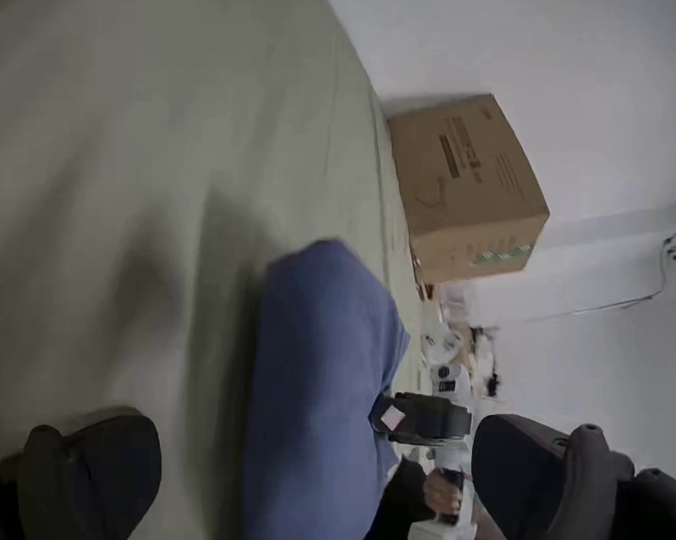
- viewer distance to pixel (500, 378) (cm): 271.0
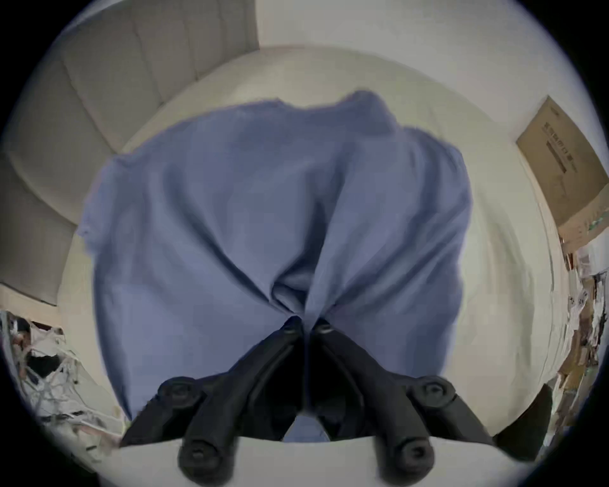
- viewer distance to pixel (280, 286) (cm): 12.3
